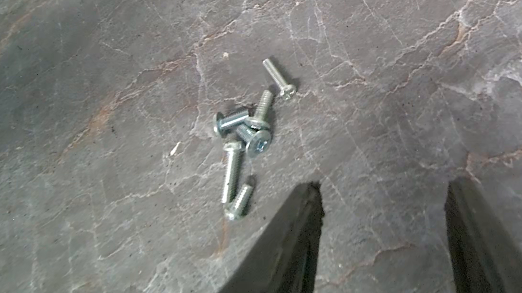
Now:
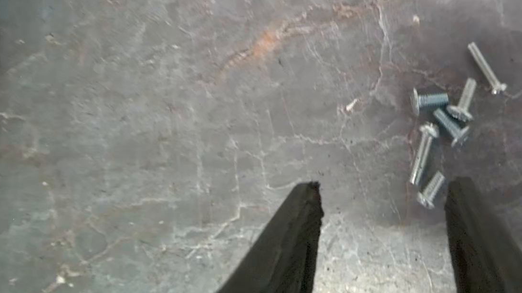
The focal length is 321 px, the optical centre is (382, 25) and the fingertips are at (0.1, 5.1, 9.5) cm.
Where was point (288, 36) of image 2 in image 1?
[120, 104]
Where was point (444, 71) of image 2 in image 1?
[250, 91]
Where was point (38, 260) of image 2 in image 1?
out of view
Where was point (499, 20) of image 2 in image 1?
[289, 35]
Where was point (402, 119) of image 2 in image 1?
[218, 146]
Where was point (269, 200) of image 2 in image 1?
[100, 272]
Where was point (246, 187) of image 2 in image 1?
[79, 266]
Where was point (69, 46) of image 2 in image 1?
out of view
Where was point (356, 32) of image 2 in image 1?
[178, 81]
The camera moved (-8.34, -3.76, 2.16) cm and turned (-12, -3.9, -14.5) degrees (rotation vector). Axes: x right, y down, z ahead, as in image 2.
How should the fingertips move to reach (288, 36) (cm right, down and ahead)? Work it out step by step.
In image 1: (120, 104)
Lens distortion: small
With the camera's turn undone = (120, 104) rotated by (12, 3.9, 14.5) degrees = (154, -27)
Shift in x = 154 - 288 = -134 px
Pixels from centre = 154 - 382 = -228 px
Depth = (focal length * move right - pixels from centre * move ahead) / shift = (321 * (-8.34) - (-228) * 2.16) / (-134) = (-2677.14 - (-492.48)) / (-134) = -2184.66 / (-134) = 16.3 cm
Right of the camera = (x - centre x) * depth / focal length = (288 - 382) * 16.3 / 321 = -4.8 cm
Down from the camera = (y - centre y) * depth / focal length = (36 - 25) * 16.3 / 321 = 0.6 cm
From the fingertips = (right, down, depth) - fingertips = (-4.8, 0.6, 16.3) - (0.1, 5.1, 9.5) = (-4.9, -4.5, 6.8) cm
Would the fingertips close on that exact spot? no
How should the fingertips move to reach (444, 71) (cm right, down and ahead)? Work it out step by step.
In image 1: (250, 91)
Lens distortion: small
With the camera's turn undone = (250, 91) rotated by (12, 3.9, 14.5) degrees = (272, -8)
Shift in x = 272 - 444 = -172 px
Pixels from centre = 272 - 382 = -110 px
Depth = (focal length * move right - pixels from centre * move ahead) / shift = (321 * (-8.34) - (-110) * 2.16) / (-172) = (-2677.14 - (-237.6)) / (-172) = -2439.54 / (-172) = 14.2 cm
Right of the camera = (x - centre x) * depth / focal length = (444 - 382) * 14.2 / 321 = 2.7 cm
Down from the camera = (y - centre y) * depth / focal length = (71 - 25) * 14.2 / 321 = 2.0 cm
From the fingertips = (right, down, depth) - fingertips = (2.7, 2.0, 14.2) - (0.1, 5.1, 9.5) = (2.6, -3.1, 4.7) cm
Would the fingertips close on that exact spot? no
